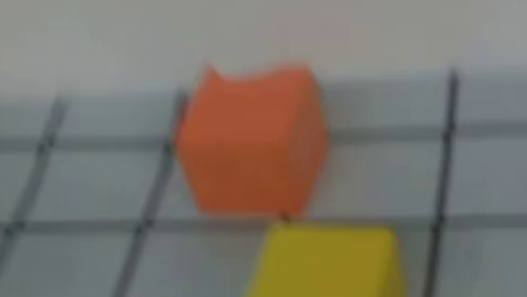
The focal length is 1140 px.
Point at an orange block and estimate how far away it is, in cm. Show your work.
Pixel: (253, 132)
Edges: (252, 76), (252, 213)
Size in the image = 213 - 76 = 137 px
Actual size ≈ 4.5 cm
Distance from the camera = focal length × actual size / size in the image = 1140 × 4.5 / 137 = 37.4 cm
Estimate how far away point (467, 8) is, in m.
0.384
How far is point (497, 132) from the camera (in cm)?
38.0
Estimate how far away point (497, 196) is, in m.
0.361
